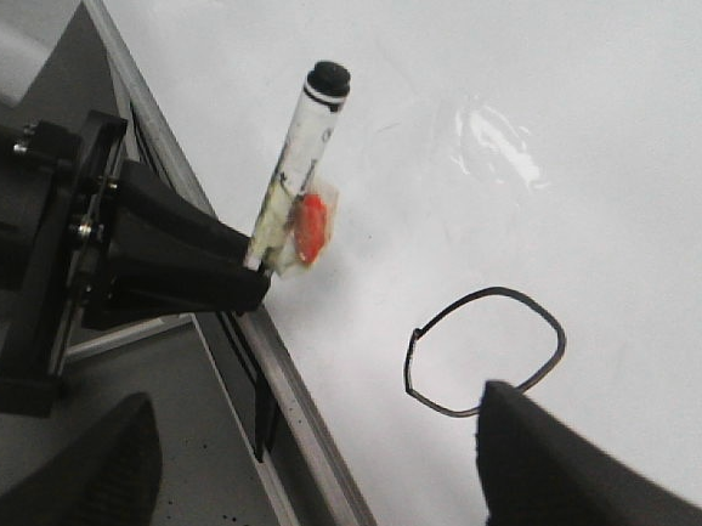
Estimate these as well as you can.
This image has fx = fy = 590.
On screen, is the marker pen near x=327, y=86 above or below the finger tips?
Above
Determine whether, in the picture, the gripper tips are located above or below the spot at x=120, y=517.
Above
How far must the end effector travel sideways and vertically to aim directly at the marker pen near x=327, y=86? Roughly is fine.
Right 0 cm and up 6 cm
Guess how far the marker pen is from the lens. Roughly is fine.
19 cm
